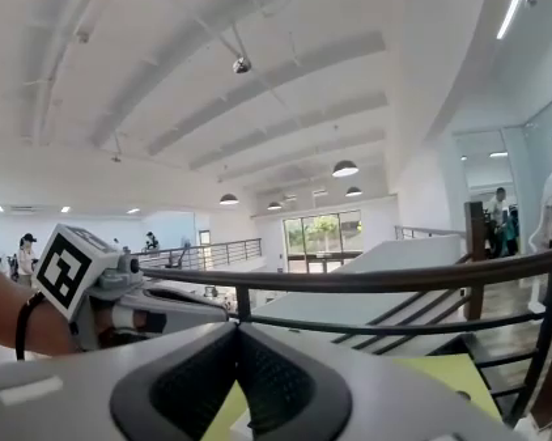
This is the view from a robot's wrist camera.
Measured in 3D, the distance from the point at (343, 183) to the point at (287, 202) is 1.88 metres.
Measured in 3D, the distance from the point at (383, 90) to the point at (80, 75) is 5.03 metres.
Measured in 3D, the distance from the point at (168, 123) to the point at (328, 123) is 3.44 metres.
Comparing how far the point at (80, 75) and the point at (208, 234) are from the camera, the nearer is the point at (80, 75).
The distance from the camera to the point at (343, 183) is 6.20 metres.
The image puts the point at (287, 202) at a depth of 6.64 metres.
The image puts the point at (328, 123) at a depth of 4.20 metres.
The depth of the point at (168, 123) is 3.46 metres.
